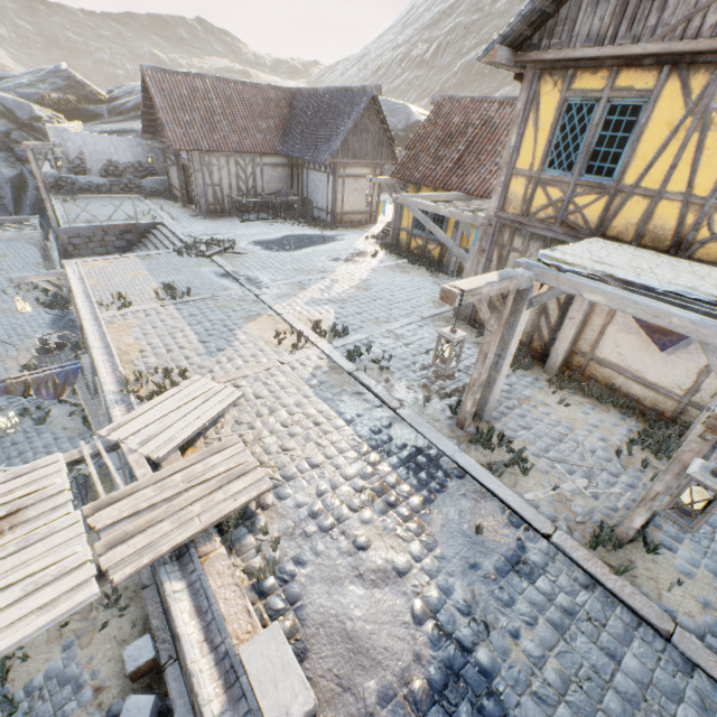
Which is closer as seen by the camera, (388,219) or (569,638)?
(569,638)

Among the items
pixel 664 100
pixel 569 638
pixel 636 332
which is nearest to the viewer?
pixel 569 638

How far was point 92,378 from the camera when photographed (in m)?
10.6

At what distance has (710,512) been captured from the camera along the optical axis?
9.42 ft

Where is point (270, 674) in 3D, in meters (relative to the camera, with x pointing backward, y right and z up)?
(-3.19, -0.78, -2.81)

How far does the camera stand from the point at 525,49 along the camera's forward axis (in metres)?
7.06

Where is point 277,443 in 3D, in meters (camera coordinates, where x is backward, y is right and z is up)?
(-6.00, -1.36, -1.42)

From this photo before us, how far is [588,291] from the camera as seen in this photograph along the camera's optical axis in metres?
4.81

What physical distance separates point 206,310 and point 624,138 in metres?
9.89

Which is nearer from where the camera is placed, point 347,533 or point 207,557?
point 207,557

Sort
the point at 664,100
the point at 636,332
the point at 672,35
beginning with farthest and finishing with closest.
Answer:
the point at 636,332 > the point at 664,100 > the point at 672,35

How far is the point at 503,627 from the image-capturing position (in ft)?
13.1

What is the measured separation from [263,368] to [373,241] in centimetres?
1137

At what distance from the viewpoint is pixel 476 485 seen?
18.4ft

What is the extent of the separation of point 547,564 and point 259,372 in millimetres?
5925

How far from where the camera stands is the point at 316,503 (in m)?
5.11

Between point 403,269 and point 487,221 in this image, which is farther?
point 403,269

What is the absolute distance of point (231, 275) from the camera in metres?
12.0

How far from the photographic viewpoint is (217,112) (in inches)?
705

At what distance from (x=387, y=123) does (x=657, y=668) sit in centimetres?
2006

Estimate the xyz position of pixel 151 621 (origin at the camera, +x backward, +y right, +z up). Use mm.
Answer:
(-6191, -3570, -4537)

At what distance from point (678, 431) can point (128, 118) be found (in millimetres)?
39839

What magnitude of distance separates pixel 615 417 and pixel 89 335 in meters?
11.5
